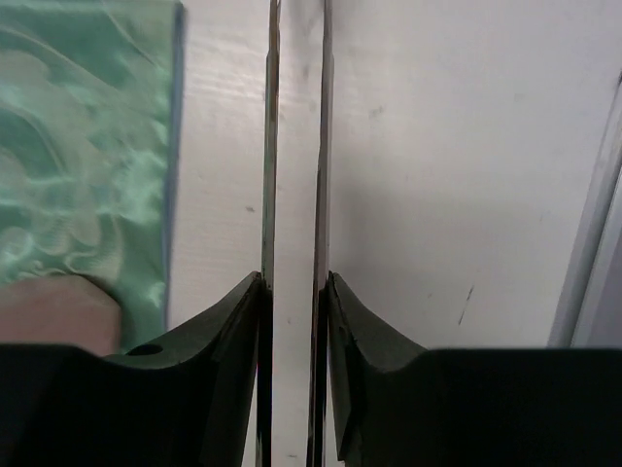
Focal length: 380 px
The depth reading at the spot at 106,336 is 23.1cm.
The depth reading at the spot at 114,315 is 23.6cm.
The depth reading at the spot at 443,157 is 21.4cm.
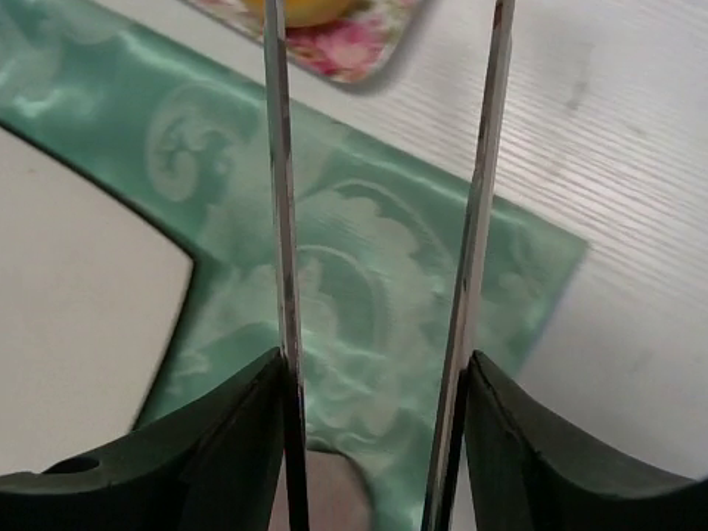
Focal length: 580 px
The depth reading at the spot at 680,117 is 26.1cm.
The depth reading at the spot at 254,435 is 10.9cm.
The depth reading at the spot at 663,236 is 26.4cm.
